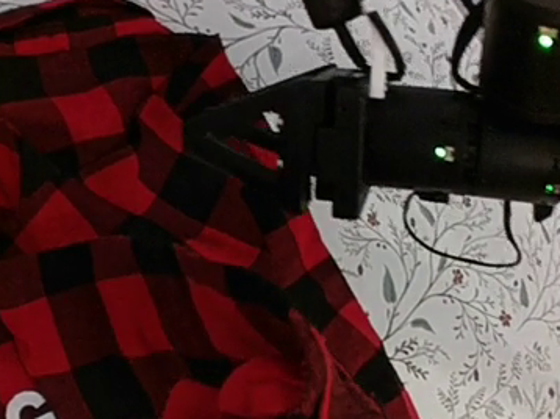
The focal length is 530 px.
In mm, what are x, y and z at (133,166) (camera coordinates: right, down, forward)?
(-95, -28, 338)

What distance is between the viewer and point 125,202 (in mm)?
331

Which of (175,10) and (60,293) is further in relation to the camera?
(175,10)

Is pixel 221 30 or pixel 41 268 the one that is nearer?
pixel 41 268

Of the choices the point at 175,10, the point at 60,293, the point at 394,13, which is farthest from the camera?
the point at 394,13

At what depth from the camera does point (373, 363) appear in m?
0.360

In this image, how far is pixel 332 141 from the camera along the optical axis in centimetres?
24.3

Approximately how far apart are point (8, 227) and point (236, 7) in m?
0.293

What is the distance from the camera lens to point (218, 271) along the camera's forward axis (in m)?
0.322

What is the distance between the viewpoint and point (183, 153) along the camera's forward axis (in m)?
0.367

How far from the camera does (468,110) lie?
25.0 centimetres

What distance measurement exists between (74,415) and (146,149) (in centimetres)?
17.5

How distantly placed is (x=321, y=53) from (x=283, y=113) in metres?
0.274

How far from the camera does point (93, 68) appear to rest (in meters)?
0.347

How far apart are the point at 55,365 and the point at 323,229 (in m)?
0.229

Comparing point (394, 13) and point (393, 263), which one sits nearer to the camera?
point (393, 263)

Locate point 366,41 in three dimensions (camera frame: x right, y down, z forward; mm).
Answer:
(43, -86, 261)

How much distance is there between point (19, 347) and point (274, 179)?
167 millimetres

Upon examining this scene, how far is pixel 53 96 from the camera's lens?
320 mm

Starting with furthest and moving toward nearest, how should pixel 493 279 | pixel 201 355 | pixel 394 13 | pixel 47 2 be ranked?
pixel 394 13, pixel 493 279, pixel 47 2, pixel 201 355

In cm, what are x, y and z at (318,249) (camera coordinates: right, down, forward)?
(2.8, 2.9, 38.7)

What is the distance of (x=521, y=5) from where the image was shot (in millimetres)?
187
